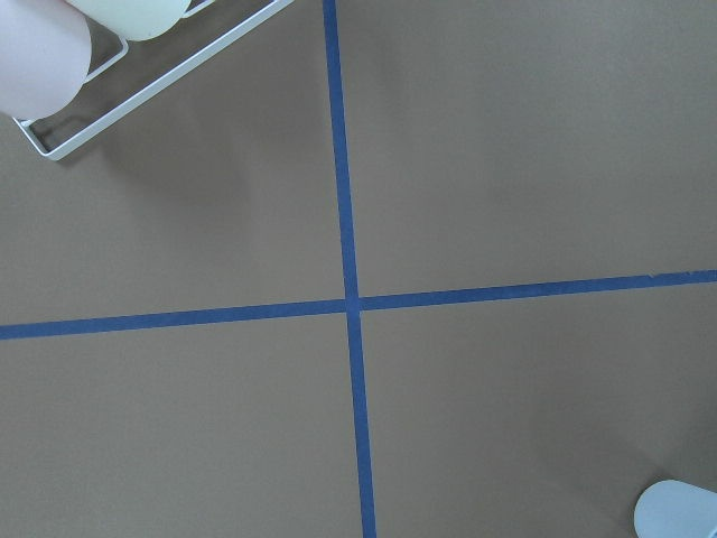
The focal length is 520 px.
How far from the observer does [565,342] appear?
0.405 meters

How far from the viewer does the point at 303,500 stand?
0.383 m

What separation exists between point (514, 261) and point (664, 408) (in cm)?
16.8

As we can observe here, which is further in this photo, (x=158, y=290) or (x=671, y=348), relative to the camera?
(x=671, y=348)

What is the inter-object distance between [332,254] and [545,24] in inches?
9.78

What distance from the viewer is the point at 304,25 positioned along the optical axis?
391 millimetres

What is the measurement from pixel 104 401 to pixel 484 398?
27.8cm

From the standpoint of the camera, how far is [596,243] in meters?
0.410

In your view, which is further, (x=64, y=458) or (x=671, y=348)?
(x=671, y=348)

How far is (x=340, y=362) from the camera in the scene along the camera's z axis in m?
0.388

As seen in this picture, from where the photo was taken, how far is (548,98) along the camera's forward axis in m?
0.409

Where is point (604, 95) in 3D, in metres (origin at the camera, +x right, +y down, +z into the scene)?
(0.195, -0.140, 0.414)

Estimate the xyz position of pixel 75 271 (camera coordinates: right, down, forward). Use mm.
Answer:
(-202, 0, 371)

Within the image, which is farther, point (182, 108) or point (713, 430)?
point (713, 430)

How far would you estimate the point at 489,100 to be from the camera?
0.404m

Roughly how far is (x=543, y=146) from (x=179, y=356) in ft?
1.046

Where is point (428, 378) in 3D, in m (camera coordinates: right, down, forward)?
(0.052, 0.080, 0.394)

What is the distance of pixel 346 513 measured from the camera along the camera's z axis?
386 millimetres

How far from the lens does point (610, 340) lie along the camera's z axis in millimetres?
409

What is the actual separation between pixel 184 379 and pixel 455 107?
288 mm

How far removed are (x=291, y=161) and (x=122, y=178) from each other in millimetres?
122
